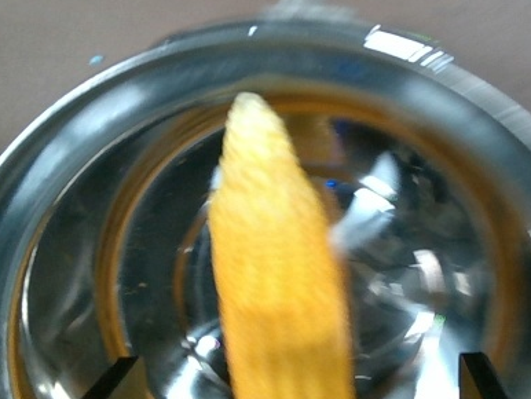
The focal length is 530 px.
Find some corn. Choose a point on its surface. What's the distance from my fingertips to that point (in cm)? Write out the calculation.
Where the fingertips would meet: pixel (305, 362), depth ~ 16.4 cm
Corn: pixel (284, 300), depth ~ 18.6 cm
Forward = object depth - fingertip depth = 18.6 - 16.4 = 2.2 cm
Right of the fingertips ~ -0.9 cm
Down from the fingertips ~ -1.4 cm
Straight-line distance = sqrt(forward**2 + right**2 + down**2) = sqrt(2.2**2 + (-0.9)**2 + (-1.4)**2) = 2.8 cm
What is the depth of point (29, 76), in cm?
30.4
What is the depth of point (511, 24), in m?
0.281
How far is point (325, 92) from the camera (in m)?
0.191
